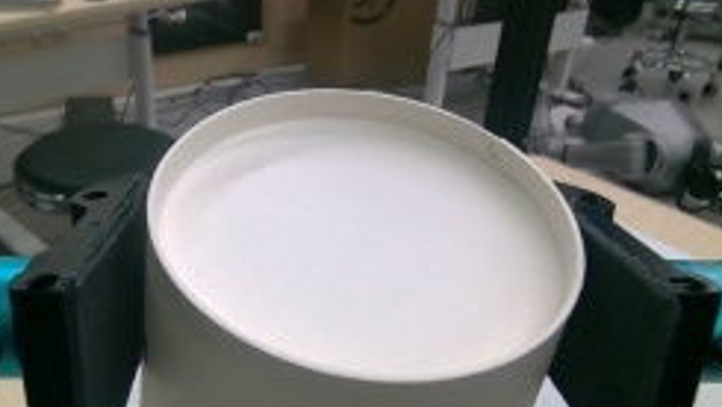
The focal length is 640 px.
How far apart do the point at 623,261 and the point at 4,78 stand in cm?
186.9

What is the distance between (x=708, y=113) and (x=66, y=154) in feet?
8.650

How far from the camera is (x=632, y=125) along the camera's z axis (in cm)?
204.0

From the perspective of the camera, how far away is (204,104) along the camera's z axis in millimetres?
2569

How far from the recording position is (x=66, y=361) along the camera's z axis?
6.7cm

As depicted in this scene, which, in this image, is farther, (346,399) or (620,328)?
(620,328)

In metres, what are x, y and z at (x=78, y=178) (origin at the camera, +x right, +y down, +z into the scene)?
(-0.503, -0.045, 1.082)

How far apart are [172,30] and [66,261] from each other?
9.215 feet

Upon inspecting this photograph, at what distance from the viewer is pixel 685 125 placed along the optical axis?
2.025 m

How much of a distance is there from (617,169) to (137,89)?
4.776 feet

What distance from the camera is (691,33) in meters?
3.811

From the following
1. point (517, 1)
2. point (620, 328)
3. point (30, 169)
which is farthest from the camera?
point (517, 1)

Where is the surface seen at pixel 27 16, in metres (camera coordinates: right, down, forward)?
(-0.661, -0.373, 1.199)

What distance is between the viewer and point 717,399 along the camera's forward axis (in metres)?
0.462

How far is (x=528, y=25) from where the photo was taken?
1.430m

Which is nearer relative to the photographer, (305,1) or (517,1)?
(517,1)

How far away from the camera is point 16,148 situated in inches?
81.48

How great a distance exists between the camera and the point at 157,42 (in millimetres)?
2630

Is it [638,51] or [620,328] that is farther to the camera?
[638,51]

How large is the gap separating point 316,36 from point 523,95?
146.8 centimetres

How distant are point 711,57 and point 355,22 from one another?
2.032 m

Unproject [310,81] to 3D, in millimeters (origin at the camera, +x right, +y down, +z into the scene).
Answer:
(-235, -550, 2891)

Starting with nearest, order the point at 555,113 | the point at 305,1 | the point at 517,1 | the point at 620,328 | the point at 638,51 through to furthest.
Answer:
the point at 620,328 → the point at 517,1 → the point at 555,113 → the point at 305,1 → the point at 638,51
